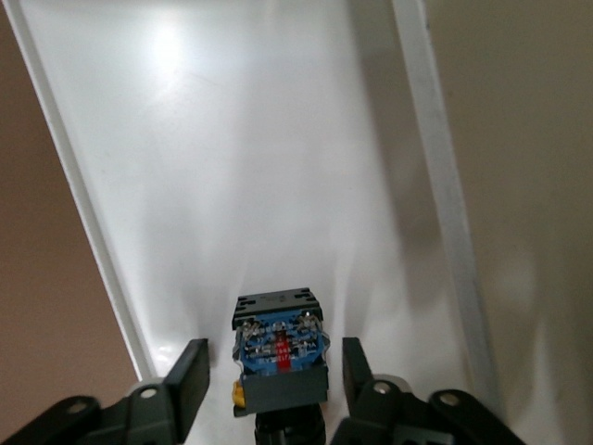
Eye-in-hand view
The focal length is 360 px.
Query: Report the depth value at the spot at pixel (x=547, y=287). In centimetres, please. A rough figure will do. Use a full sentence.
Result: The range from the camera to the spot at pixel (x=547, y=287) is 15 centimetres.
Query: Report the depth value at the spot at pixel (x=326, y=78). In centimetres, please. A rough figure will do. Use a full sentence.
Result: The range from the camera to the spot at pixel (x=326, y=78) is 16 centimetres.
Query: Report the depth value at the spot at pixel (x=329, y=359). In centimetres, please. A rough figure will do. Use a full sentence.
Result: The range from the camera to the spot at pixel (x=329, y=359) is 18 centimetres.
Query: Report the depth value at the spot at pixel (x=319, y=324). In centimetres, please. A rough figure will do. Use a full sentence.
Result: The range from the camera to the spot at pixel (x=319, y=324) is 15 centimetres.
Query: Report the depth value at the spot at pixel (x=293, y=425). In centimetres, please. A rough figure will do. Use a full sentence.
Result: The range from the camera to the spot at pixel (x=293, y=425) is 14 centimetres.
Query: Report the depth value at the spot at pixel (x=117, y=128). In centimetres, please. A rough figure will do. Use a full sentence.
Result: The range from the camera to the spot at pixel (x=117, y=128) is 15 centimetres.
